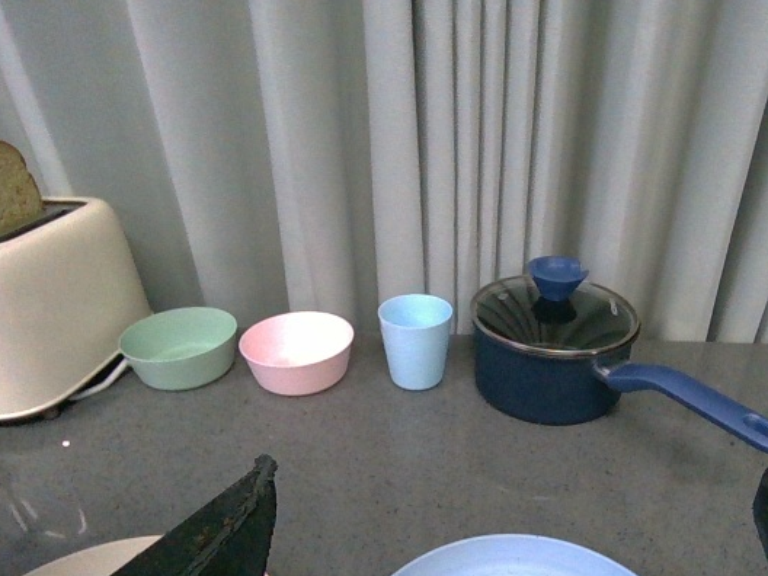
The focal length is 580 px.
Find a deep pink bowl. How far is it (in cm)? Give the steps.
Position in the image: (296, 351)
Endpoints: (242, 353), (348, 353)
Span in the image = 348 − 242 = 106 px
True span ≈ 11.0 cm
Depth = focal length × true span ÷ span in the image = 580 × 11.0 ÷ 106 = 60.2 cm
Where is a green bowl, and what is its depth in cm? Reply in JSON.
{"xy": [166, 336], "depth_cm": 65.3}
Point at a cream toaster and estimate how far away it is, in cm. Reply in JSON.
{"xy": [70, 288], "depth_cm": 56.3}
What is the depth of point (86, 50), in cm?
58.0
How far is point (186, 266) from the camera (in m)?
0.715
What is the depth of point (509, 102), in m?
0.570
